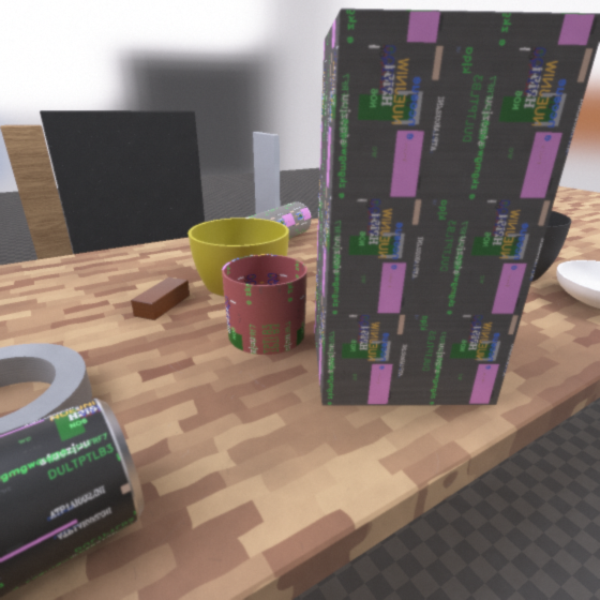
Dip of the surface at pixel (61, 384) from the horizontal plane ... 0 deg
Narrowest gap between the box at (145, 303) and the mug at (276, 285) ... 7.9 centimetres
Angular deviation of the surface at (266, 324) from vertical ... 1 deg
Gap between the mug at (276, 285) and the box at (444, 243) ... 0.8 centimetres
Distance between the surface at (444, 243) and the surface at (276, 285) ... 13.8 centimetres
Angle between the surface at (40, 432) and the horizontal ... 2 deg
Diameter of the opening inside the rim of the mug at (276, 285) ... 7.2 centimetres
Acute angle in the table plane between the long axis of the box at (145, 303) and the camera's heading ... 19 deg
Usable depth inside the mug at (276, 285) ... 6.5 centimetres
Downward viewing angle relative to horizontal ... 26 deg
